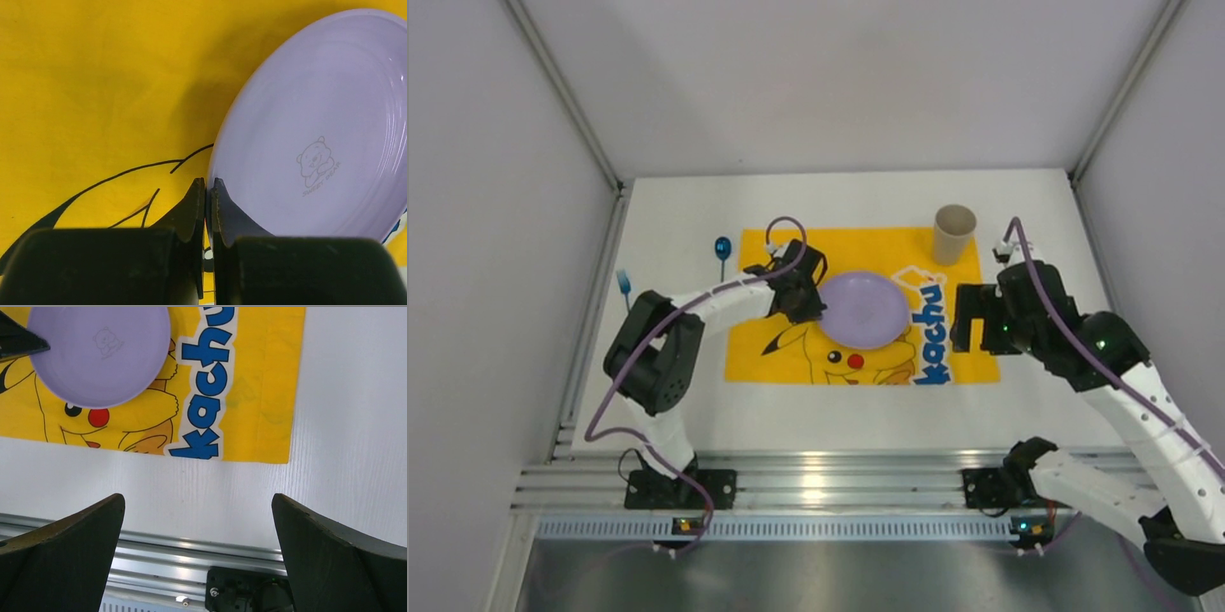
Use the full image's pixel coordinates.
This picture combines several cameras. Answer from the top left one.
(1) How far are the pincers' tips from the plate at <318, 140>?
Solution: 9.0 centimeters.
